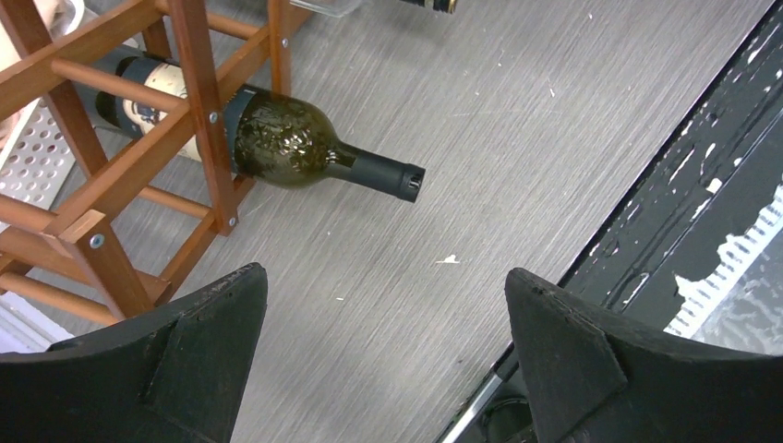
If the robot grabbed at the view's centre and missed the wine rack @ x=61, y=240, on which side of the wine rack @ x=61, y=240 did that attempt land, right or left?
Answer:
Right.
Is nudging the wine bottle @ x=289, y=151 to the right in the camera frame the way to close the gap between it and the gripper?
Answer:
Yes.
Turning the camera which way, left or right, would succeed in moving the wine rack @ x=61, y=240 toward the centre of the frame?
Answer:
Left.
